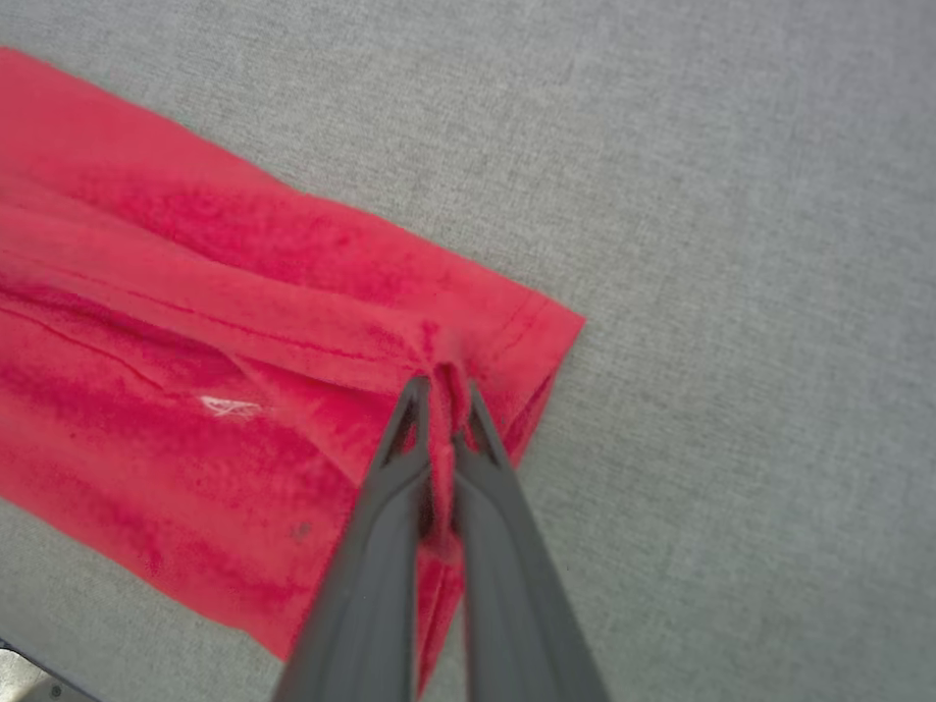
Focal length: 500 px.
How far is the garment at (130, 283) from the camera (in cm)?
17.0
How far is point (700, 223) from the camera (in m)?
0.155
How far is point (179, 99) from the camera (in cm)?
17.8
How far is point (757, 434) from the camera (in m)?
0.144
